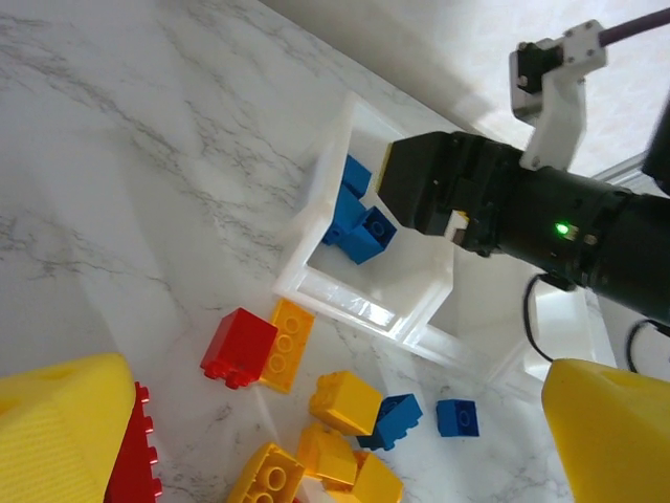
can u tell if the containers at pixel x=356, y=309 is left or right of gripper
right
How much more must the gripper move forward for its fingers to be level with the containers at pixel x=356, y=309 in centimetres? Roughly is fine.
19 centimetres
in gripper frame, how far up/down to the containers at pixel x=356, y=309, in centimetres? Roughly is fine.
down by 13 centimetres
